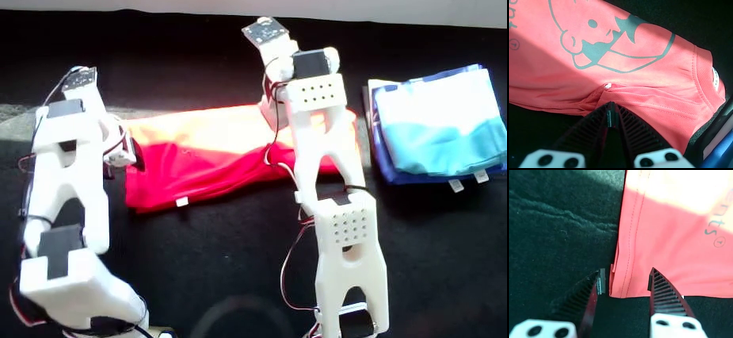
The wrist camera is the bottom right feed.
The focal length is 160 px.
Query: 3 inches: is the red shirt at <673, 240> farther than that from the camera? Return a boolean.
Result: true
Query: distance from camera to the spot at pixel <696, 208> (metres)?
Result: Approximately 0.148 metres.
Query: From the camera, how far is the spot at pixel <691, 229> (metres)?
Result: 0.152 metres or so.
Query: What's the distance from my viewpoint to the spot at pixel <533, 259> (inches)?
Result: Around 6.2 inches.
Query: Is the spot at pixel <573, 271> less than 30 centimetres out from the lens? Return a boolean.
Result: true
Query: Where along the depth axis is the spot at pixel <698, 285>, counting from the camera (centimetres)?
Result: I'd say 17.4 centimetres.
